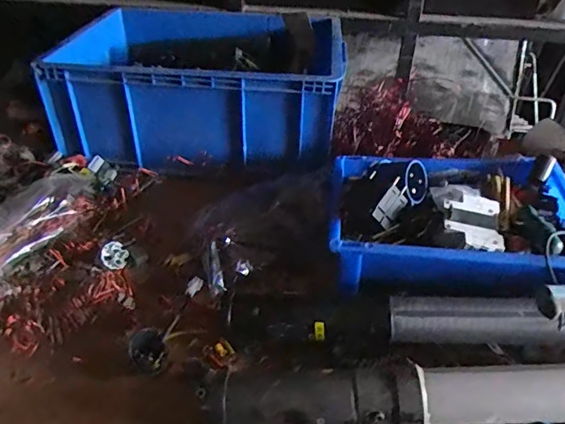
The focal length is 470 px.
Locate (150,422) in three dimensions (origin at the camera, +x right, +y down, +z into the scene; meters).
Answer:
(-0.132, 0.211, 0.479)

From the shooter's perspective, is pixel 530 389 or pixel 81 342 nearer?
pixel 530 389

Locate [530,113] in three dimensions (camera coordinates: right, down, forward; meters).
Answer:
(0.666, -0.266, 1.250)

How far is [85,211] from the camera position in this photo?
0.664m

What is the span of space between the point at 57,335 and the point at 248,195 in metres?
0.293

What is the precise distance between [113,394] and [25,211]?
27.9cm

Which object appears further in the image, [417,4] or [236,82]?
[417,4]

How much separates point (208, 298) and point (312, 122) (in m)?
0.311

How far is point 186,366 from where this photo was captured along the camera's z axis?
52.0 centimetres

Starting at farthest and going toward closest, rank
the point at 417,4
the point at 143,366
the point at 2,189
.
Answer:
the point at 417,4, the point at 2,189, the point at 143,366

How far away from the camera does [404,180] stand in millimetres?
589

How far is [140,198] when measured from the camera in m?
0.766

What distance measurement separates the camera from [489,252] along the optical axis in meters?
0.527

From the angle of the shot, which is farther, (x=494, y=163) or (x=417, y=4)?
(x=417, y=4)

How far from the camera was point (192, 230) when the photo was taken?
64.9 centimetres

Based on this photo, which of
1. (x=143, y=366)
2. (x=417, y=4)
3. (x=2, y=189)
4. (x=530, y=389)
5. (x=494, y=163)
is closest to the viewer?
(x=530, y=389)

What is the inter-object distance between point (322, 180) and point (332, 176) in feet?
0.053

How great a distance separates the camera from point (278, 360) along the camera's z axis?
0.505m

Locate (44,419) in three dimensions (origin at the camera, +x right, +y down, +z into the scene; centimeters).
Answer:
(-23.8, 20.7, 47.6)

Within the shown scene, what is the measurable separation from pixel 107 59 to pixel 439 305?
2.483 feet

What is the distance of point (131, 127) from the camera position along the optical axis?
72.6cm

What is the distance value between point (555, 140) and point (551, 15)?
320mm

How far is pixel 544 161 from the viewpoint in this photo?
2.096ft
